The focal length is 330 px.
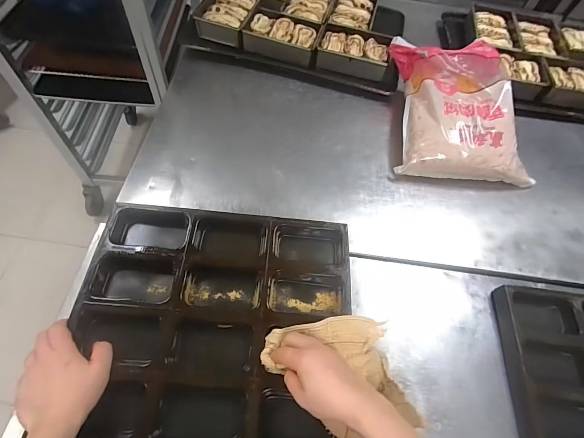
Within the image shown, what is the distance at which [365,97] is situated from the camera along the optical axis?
32.87 inches

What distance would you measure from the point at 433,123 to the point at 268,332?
1.808 ft

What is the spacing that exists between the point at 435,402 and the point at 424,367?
5.3 cm

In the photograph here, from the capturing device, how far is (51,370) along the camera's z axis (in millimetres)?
403

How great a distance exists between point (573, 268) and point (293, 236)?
22.01 inches

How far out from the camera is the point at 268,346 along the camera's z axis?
458 millimetres

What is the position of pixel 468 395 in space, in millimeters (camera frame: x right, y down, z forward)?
(288, 287, 534)

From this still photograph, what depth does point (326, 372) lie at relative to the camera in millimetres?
382

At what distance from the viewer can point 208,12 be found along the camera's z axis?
0.856 m

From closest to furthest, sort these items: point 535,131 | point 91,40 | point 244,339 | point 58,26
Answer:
point 244,339, point 535,131, point 58,26, point 91,40

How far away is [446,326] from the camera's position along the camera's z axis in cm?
57.9

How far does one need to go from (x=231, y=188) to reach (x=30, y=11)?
0.833 metres

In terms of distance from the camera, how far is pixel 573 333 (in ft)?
1.925

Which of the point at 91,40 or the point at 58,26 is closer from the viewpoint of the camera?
the point at 58,26

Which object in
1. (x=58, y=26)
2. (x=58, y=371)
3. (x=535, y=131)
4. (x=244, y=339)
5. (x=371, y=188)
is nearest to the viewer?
(x=58, y=371)

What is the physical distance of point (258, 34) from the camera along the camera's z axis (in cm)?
84.2

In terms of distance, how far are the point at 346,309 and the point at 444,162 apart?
406 mm

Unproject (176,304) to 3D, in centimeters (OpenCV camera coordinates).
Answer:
(-16.8, 12.4, 47.8)

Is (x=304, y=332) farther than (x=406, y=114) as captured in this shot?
No

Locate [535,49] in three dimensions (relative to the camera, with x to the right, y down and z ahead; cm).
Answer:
(66.7, -46.4, 89.8)

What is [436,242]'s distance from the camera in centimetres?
66.7

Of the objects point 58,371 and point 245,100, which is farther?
point 245,100

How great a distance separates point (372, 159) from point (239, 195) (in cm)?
31.6
